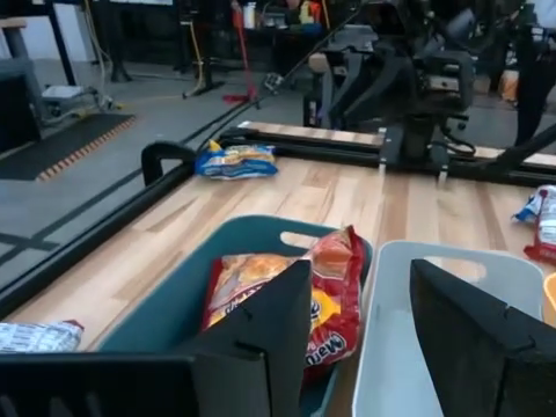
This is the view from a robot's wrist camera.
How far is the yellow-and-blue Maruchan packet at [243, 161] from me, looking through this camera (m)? approx. 0.608 meters
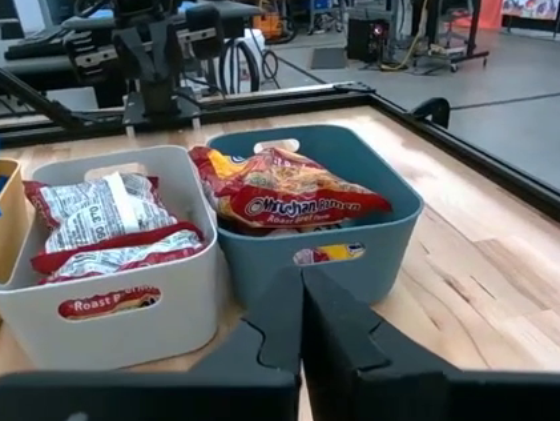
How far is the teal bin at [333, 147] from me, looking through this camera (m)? approx. 0.456 meters
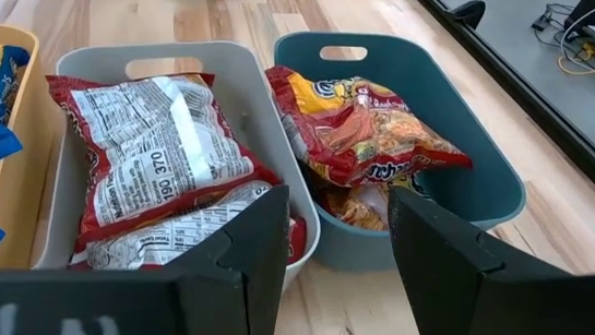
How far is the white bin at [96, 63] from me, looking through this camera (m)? approx. 0.284 meters
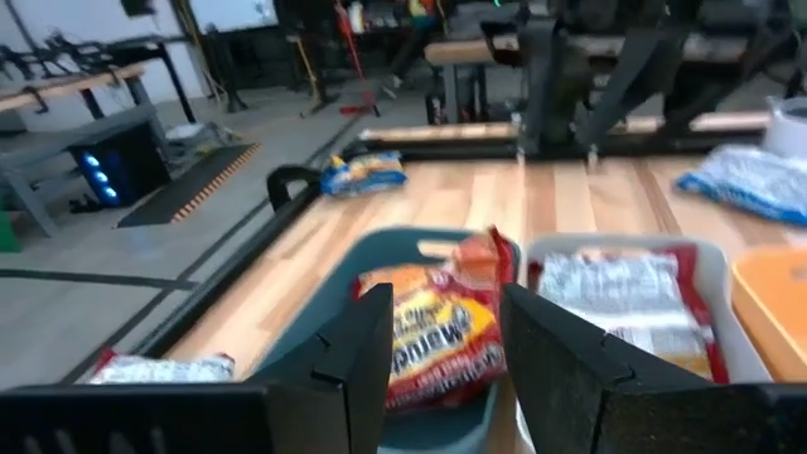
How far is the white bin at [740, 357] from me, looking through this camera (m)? approx. 0.254 meters
